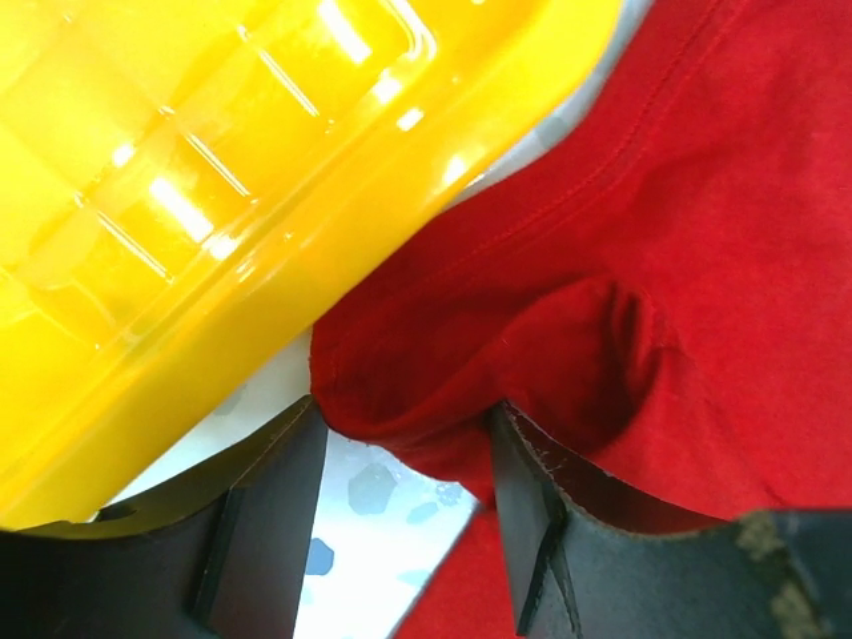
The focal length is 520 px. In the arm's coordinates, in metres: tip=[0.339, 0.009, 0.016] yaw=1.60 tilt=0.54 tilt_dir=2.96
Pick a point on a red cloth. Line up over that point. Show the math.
Red cloth: at (646, 289)
Spot straight below the gripper: (406, 409)
Error right in the picture ≈ 0.067 m
Error up in the picture ≈ 0.034 m
Picture right, in the arm's axes = (cos(yaw), sin(yaw)) = (cos(1.60), sin(1.60)) = (-0.029, 1.000)
Picture up, in the arm's axes = (-sin(yaw), cos(yaw)) = (-1.000, -0.029)
Move = error right × picture right + error up × picture up = 0.067 × (-0.029, 1.000) + 0.034 × (-1.000, -0.029) = (-0.036, 0.066) m
New position = tip + move = (0.339, 0.009) + (-0.036, 0.066) = (0.303, 0.075) m
Length of the move = √((-0.036)² + 0.066²) = 0.075 m
Lined up before the move (within 0.02 m)? 0.075 ≥ 0.02, so no
